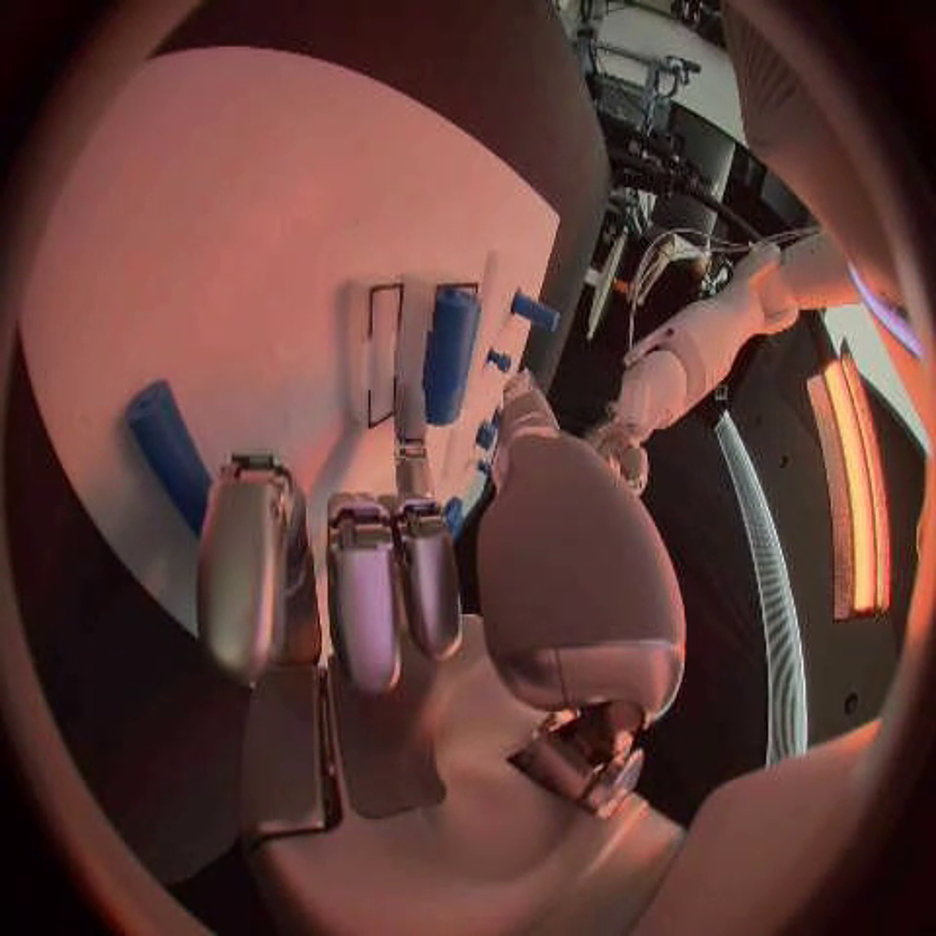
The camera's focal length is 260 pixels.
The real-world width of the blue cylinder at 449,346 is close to 0.024 m.
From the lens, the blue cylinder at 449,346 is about 0.127 m away.
